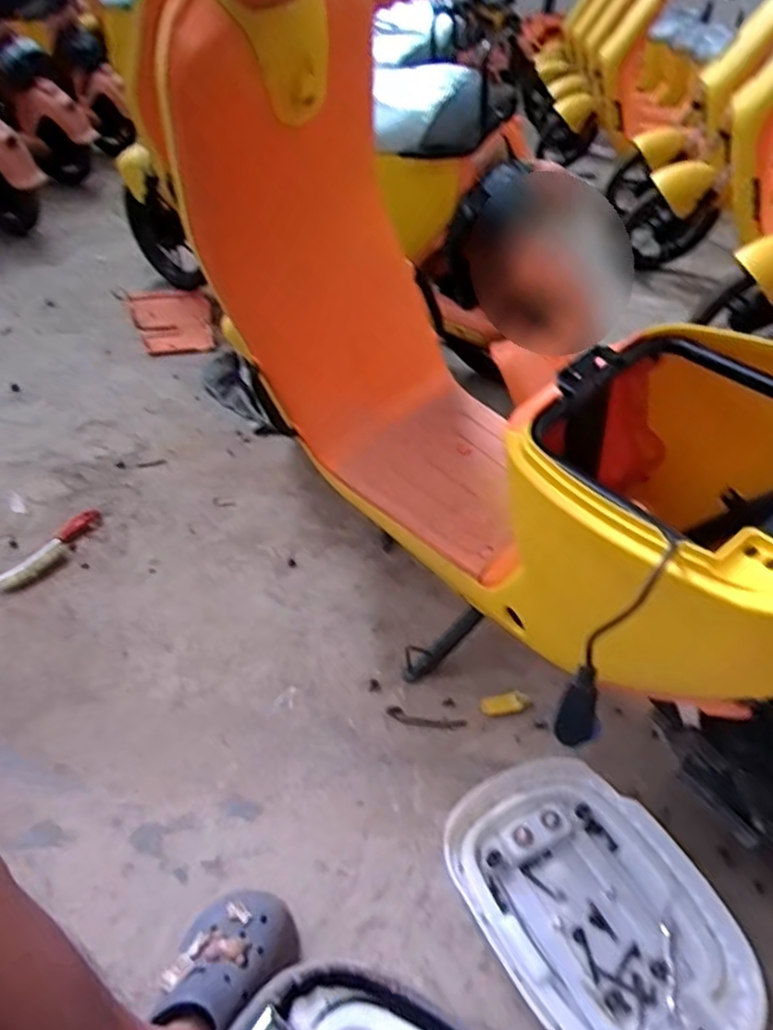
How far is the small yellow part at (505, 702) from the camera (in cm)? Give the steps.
Edges: (480, 710), (530, 699)
Physical size ≈ 7.7 cm
Size in pixels = √((530 - 480)² + (710 - 699)²) = 51 px
Focal length ≈ 690 px
Distance from the camera = focal length × physical size / size in pixels = 690 × 7.7 / 51 = 104.2 cm
